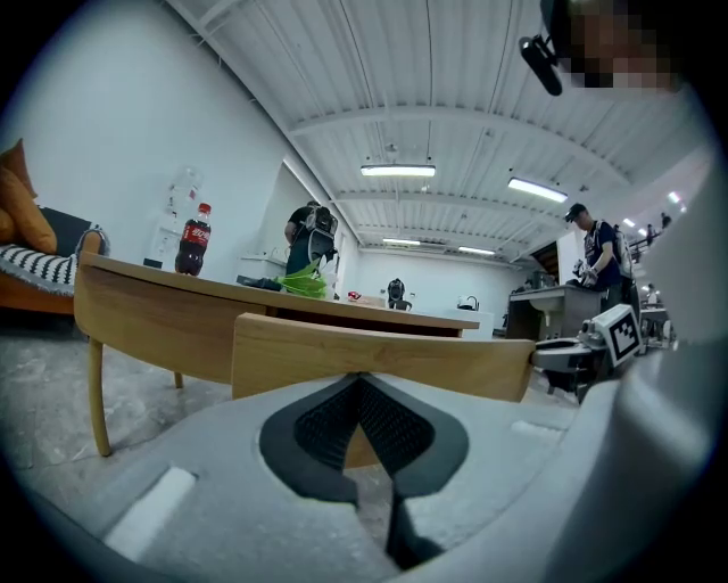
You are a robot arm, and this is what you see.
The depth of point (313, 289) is 0.33 m.
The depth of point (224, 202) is 1.52 m.
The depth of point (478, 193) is 2.80 m.
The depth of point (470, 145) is 1.83 m.
